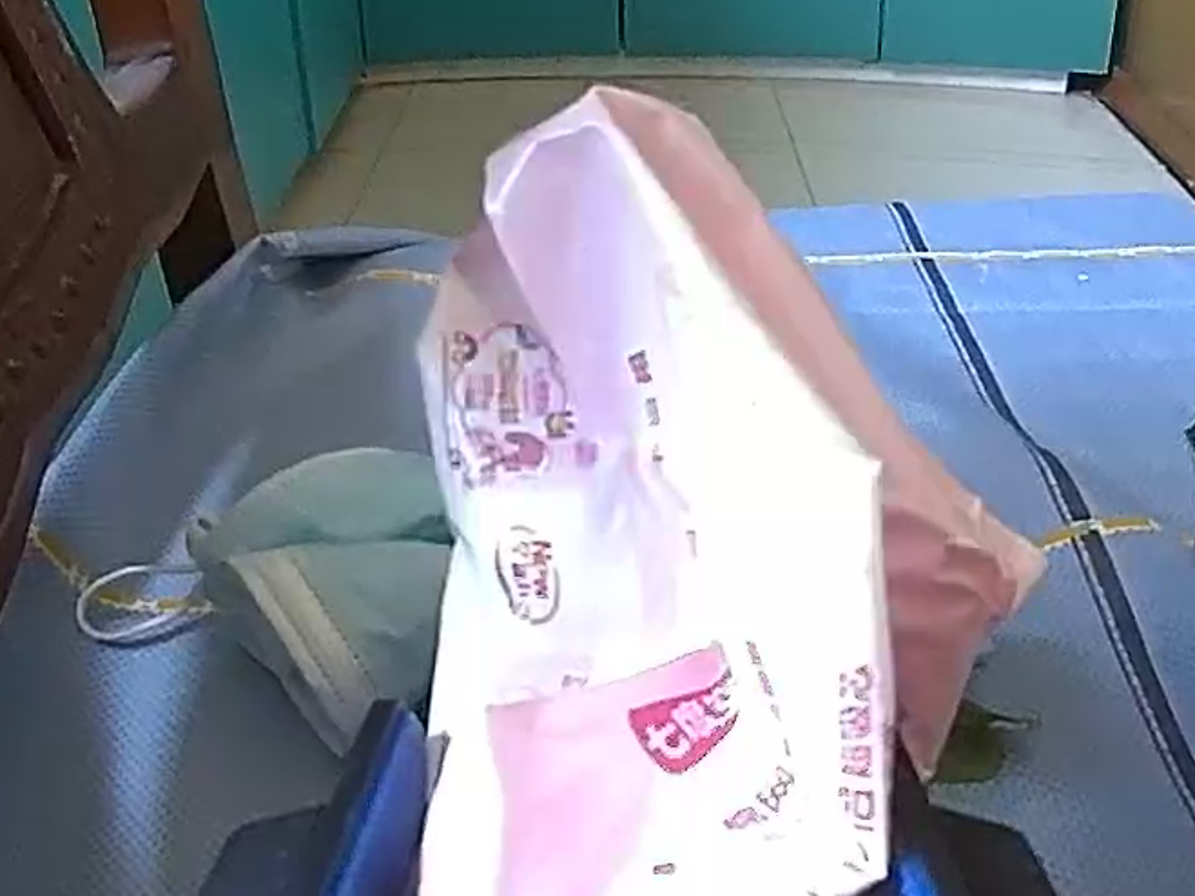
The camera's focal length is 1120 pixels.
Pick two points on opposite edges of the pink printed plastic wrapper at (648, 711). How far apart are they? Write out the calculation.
Physical span ≈ 5.7 cm
Opposite edges: (433, 691), (942, 739)
Apparent span = sqrt((942 - 433)^2 + (739 - 691)^2) = 511 px
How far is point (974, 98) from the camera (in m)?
1.72
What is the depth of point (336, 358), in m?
0.36
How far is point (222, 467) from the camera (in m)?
0.31
